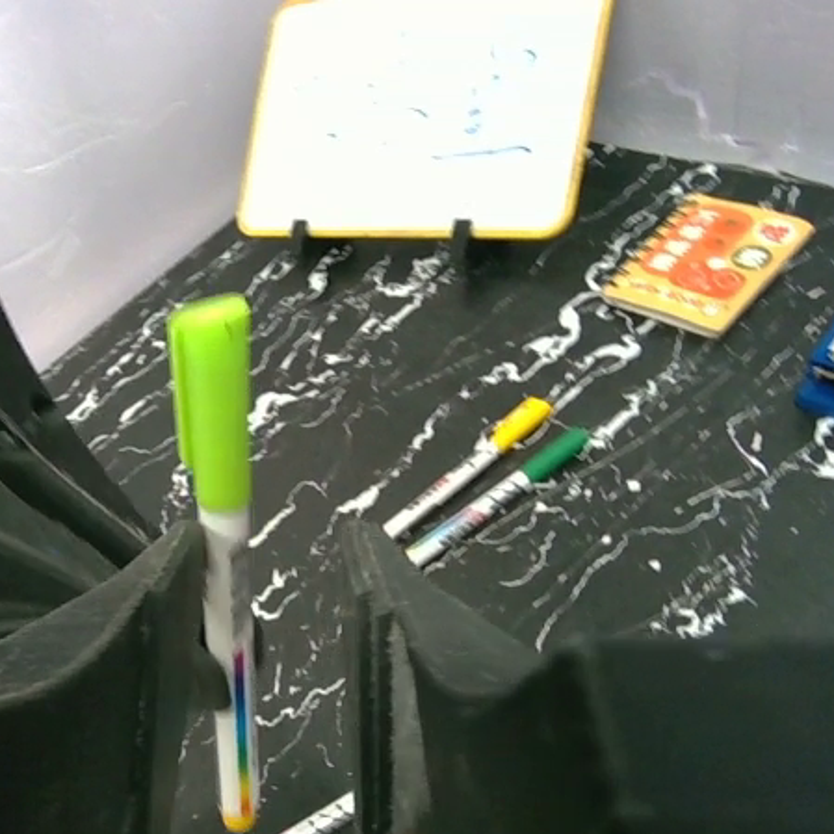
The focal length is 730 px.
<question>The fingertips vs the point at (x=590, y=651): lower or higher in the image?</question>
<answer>Higher</answer>
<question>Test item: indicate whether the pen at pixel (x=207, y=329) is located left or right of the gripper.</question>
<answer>Left</answer>
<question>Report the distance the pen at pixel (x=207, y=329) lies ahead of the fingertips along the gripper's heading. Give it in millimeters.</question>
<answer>About 15 mm</answer>
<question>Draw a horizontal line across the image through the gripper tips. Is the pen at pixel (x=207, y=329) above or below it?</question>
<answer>Above</answer>
